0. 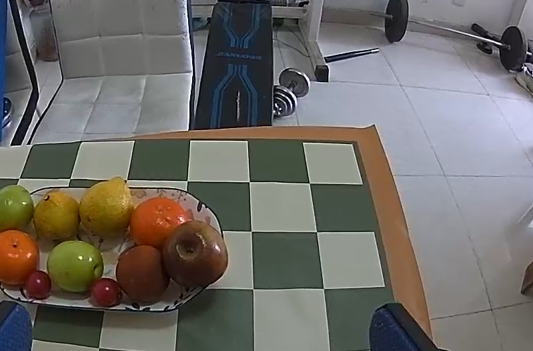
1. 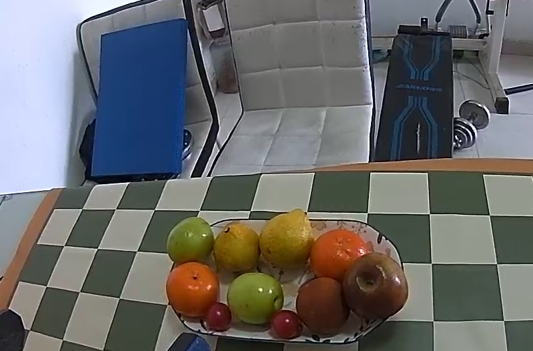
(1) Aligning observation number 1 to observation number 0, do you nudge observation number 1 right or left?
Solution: left
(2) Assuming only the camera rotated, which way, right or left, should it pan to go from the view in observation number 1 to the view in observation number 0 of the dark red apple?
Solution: right
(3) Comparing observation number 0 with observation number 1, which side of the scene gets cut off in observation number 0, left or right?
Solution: left
